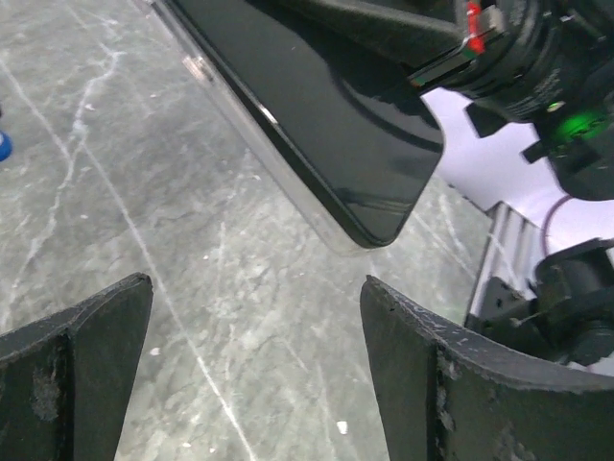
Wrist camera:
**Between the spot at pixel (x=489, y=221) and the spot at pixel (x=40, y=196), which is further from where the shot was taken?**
spot at pixel (x=489, y=221)

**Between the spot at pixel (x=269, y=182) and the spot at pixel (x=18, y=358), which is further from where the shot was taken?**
spot at pixel (x=269, y=182)

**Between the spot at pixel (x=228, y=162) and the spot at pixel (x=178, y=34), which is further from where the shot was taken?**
spot at pixel (x=228, y=162)

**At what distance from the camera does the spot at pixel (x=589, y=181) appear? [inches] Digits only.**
9.9

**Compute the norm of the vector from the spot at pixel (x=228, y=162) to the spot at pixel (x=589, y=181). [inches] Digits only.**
12.7

